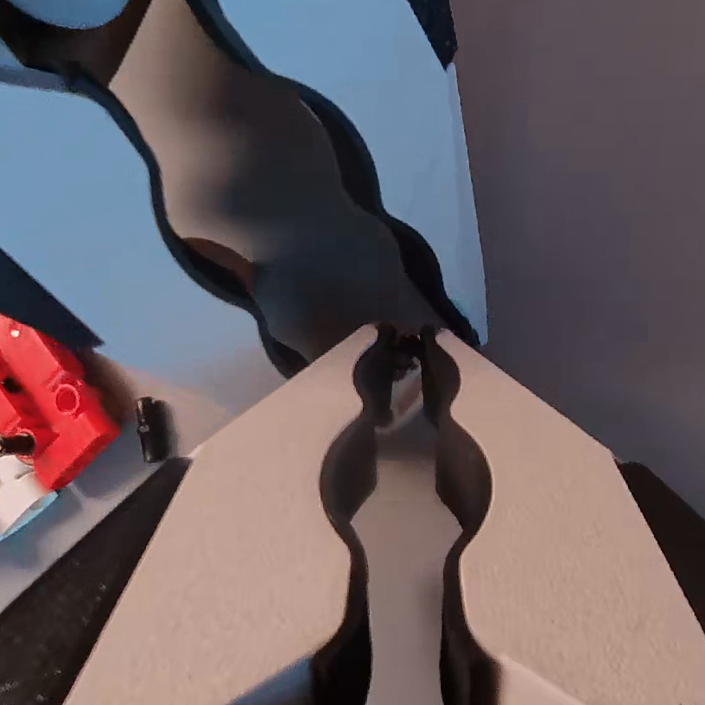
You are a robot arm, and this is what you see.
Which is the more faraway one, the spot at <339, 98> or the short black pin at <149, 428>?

The short black pin at <149, 428>

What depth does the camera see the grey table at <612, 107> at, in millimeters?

171 mm

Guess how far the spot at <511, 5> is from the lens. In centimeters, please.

18.2 cm

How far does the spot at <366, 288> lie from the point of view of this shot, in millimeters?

175 mm

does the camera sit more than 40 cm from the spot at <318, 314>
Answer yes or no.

No

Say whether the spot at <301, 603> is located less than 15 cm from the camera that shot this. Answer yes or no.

Yes

